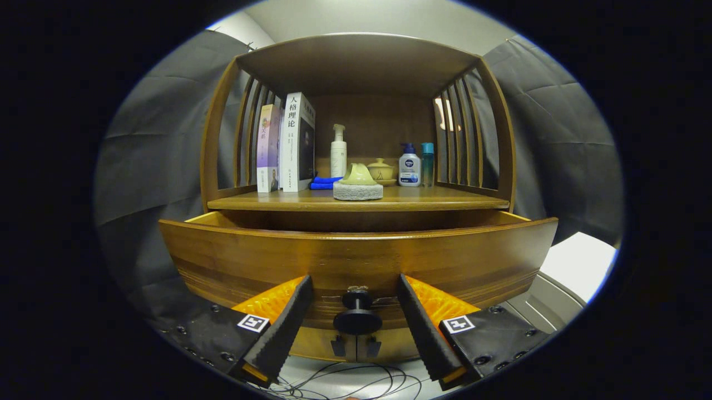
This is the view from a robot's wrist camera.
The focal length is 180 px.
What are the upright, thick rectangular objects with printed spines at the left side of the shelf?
Books

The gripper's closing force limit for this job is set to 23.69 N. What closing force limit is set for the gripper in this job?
23.69 N

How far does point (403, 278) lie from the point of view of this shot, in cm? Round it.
Somewhere near 14 cm.

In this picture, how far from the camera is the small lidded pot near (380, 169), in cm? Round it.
Estimated at 46 cm.

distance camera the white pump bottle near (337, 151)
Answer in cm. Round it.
I'd say 46 cm.

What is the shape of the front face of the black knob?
Round

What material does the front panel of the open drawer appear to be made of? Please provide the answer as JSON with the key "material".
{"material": "wood"}

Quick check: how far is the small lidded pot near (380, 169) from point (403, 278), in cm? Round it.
It's about 37 cm.

